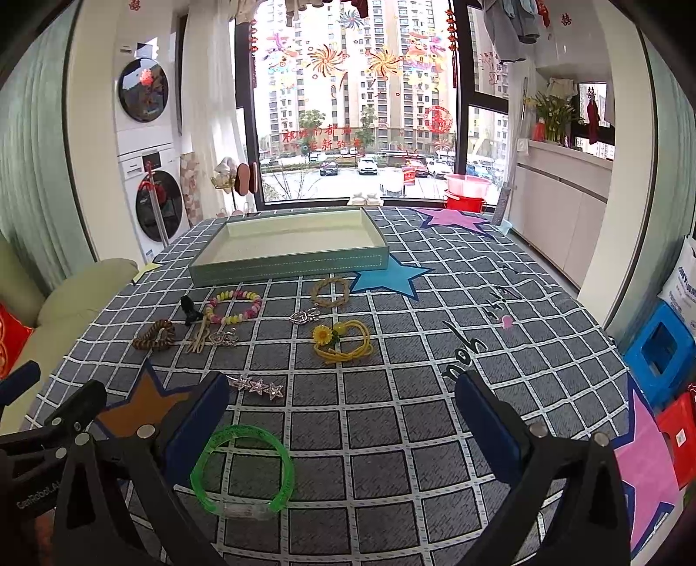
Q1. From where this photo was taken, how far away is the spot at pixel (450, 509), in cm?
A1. Depth: 12.1 cm.

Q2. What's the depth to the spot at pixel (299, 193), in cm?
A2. Depth: 218.4 cm.

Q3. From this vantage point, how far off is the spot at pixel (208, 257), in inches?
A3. Close to 16.2 in.

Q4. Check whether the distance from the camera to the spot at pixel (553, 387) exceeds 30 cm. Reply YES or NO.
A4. NO.

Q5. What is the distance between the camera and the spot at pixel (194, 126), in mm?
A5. Its depth is about 1603 mm.

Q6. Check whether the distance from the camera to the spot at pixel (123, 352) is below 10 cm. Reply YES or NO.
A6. NO.

